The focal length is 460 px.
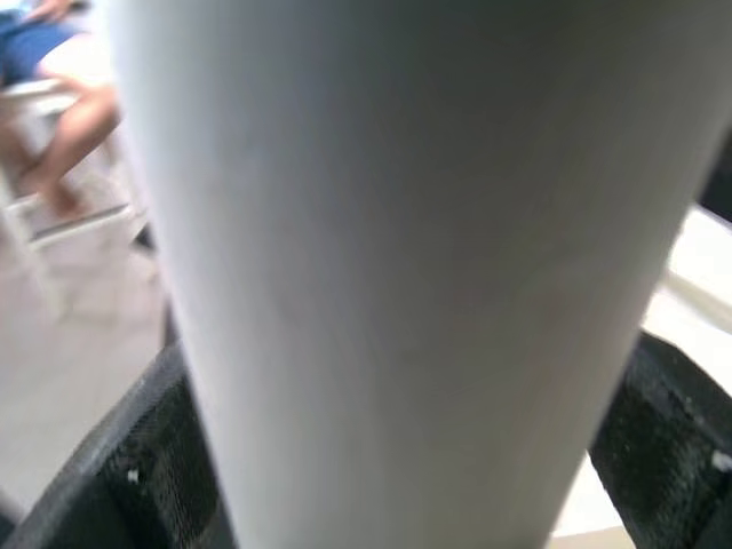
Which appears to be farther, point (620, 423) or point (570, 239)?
point (620, 423)

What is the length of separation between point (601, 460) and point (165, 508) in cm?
6.6

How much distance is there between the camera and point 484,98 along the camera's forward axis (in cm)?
3.8

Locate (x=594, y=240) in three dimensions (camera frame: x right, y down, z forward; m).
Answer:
(0.023, -0.003, 0.046)

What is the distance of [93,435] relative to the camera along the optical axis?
0.062m

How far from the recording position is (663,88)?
41 millimetres

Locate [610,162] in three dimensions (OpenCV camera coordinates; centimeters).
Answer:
(2.2, -1.0, 4.2)

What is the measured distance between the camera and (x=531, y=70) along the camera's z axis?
0.037m

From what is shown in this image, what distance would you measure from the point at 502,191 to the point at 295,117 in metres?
0.020

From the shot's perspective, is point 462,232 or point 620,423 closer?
point 462,232

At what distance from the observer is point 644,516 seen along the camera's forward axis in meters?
0.067

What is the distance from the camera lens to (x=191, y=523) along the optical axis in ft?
0.212

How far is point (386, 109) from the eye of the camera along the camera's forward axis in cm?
3.9

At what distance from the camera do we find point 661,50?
3.9 centimetres

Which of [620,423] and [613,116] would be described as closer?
[613,116]

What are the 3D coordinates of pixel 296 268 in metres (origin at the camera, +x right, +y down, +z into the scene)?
(-0.007, 0.000, 0.048)

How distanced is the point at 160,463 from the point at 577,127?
63 mm

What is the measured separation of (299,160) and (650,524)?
0.231ft

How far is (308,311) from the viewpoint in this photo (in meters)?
0.051
